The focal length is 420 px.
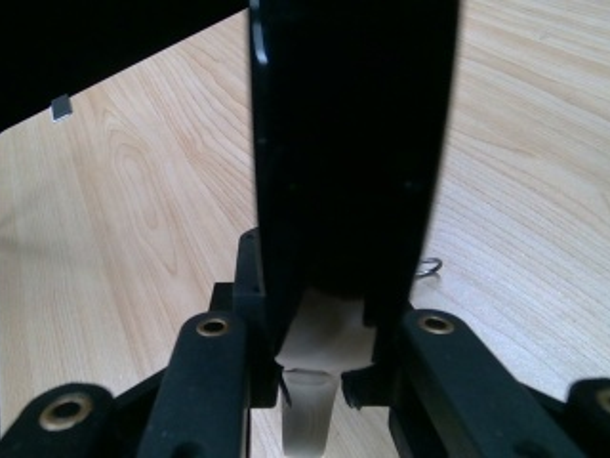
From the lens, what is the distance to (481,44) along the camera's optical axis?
35.8 cm

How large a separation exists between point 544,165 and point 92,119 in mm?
399

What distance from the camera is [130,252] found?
283 millimetres

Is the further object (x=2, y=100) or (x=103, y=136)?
(x=2, y=100)

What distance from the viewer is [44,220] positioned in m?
0.324

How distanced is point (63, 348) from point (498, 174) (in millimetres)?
290

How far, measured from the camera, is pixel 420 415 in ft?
0.242

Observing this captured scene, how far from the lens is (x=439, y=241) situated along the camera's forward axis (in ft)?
0.803

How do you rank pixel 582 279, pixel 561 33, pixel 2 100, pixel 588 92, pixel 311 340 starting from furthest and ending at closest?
pixel 2 100, pixel 561 33, pixel 588 92, pixel 582 279, pixel 311 340

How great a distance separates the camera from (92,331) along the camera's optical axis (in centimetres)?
24.7

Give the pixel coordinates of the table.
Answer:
(138,229)

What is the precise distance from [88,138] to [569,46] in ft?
1.376

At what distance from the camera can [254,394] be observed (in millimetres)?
82

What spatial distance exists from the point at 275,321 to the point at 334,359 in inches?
0.51

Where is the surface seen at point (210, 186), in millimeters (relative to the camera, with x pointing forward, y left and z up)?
(311, 72, 33)

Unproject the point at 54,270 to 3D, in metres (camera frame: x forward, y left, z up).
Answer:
(0.286, 0.183, -0.030)

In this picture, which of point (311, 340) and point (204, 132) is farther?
point (204, 132)

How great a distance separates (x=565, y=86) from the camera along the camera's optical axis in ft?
1.007
